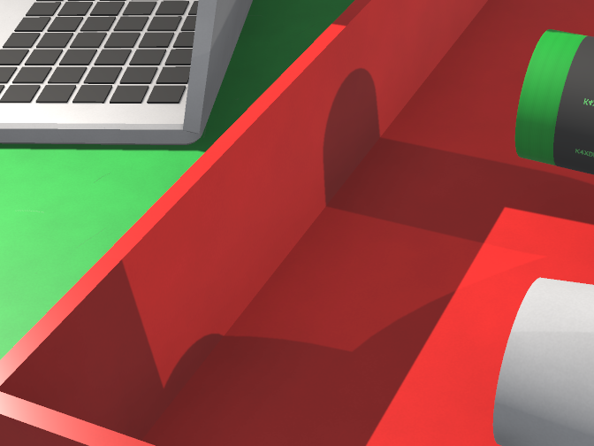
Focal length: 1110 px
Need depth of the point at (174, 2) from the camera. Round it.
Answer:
About 25 inches
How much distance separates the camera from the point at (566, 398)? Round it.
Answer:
About 12 inches
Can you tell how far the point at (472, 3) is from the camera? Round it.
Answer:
About 24 inches
